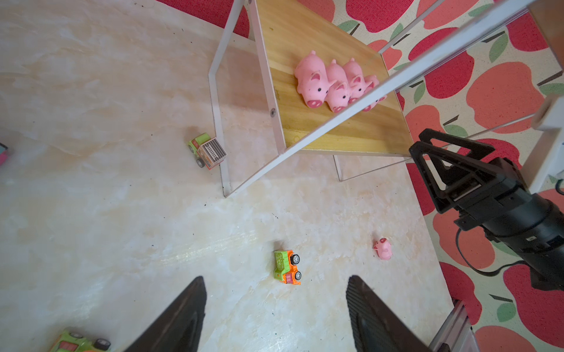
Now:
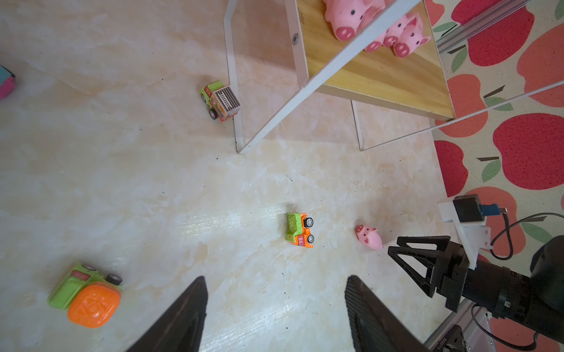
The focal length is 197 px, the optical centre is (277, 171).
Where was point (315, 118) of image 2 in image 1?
[296, 155]
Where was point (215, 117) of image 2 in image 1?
[202, 165]
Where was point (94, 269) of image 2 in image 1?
[82, 336]
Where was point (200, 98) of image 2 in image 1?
[188, 148]
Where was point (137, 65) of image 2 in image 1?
[128, 124]
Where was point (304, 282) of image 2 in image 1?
[294, 319]
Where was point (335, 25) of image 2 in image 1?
[306, 97]
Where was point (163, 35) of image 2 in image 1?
[152, 94]
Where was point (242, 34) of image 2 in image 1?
[225, 85]
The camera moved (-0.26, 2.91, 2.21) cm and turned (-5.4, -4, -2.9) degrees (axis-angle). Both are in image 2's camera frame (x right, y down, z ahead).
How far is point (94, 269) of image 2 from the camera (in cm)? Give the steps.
Same point in image 1: (82, 336)
Lens distortion: small, but non-square pixels can throw off triangulation
Depth ≈ 18.1 cm
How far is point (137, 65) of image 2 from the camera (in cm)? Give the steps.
Same point in image 1: (128, 124)
Lens distortion: small, but non-square pixels can throw off triangulation
Depth ≈ 23.5 cm
